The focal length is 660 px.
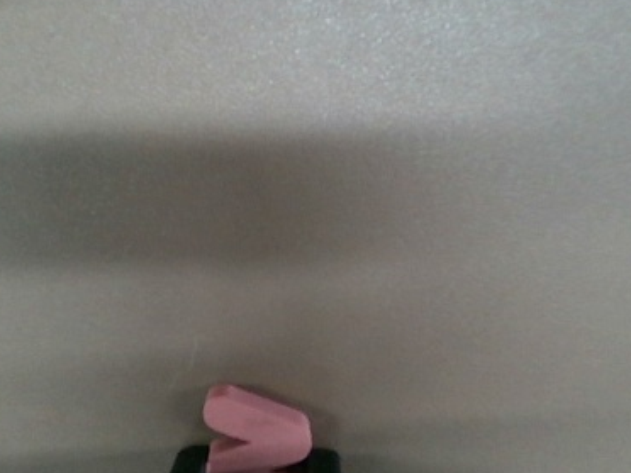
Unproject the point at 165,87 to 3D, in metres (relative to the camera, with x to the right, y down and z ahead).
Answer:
(-0.032, -0.032, 0.139)

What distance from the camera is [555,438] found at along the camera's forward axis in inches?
6.16

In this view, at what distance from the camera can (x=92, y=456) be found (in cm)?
15.4

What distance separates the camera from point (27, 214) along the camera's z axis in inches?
5.63

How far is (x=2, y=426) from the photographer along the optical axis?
152 mm

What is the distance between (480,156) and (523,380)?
0.176 ft

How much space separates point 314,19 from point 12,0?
63 millimetres

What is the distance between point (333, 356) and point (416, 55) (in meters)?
0.069

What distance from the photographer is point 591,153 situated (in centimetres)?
14.4

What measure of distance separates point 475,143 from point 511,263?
0.093 feet

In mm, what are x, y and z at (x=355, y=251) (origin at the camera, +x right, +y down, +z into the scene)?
(9, 3, 147)

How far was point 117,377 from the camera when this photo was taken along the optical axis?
15.0 centimetres

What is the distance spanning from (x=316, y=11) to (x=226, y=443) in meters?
0.098

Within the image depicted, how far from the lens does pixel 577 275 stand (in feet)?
0.490

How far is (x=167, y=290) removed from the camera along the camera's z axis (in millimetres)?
147

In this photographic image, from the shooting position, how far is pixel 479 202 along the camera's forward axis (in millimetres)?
146

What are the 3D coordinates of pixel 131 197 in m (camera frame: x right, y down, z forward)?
(-0.040, -0.008, 0.143)

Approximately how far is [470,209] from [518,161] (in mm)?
14
